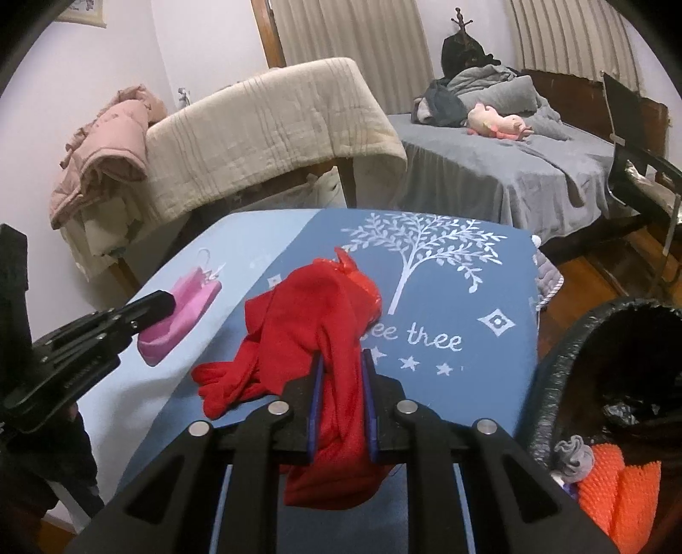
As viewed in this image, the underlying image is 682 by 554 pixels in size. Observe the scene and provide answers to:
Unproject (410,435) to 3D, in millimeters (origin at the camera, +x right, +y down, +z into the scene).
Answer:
(21, 43, 68)

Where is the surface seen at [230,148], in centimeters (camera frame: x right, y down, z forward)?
(-26.7, -34.0, 52.2)

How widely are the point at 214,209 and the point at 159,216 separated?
1.529 meters

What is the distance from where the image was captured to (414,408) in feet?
0.250

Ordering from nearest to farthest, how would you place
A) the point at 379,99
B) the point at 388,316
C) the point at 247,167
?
the point at 388,316 < the point at 247,167 < the point at 379,99

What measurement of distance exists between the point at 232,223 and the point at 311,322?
43.3 cm

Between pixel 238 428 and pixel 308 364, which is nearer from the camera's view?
pixel 238 428

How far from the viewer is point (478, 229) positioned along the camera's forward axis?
29.1 cm

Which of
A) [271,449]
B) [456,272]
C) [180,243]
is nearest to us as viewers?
[271,449]

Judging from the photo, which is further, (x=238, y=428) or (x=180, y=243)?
(x=180, y=243)

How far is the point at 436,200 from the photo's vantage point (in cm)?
96.5

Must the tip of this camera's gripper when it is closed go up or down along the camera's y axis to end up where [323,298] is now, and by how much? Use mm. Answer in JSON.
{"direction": "up", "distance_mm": 33}

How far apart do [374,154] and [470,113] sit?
783 mm

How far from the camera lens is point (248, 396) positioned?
184mm

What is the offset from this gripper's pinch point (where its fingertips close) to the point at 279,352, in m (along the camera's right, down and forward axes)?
(-0.033, -0.005, 0.000)

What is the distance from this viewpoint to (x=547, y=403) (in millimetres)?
117

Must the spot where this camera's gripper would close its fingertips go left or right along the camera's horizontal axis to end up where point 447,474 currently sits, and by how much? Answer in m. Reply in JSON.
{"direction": "right", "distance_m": 0.025}

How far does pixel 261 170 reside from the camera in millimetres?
572

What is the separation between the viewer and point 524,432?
114 mm

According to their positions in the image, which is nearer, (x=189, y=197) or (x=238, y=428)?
(x=238, y=428)

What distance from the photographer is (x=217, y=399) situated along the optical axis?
17.9 centimetres

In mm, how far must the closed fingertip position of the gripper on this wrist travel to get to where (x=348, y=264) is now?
118

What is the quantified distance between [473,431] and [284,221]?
40.9cm

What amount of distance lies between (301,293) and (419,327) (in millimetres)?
119

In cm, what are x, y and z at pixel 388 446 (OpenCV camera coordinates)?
(1.3, 4.5, 6.5)

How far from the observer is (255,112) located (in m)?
0.481

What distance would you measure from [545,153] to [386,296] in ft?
3.151
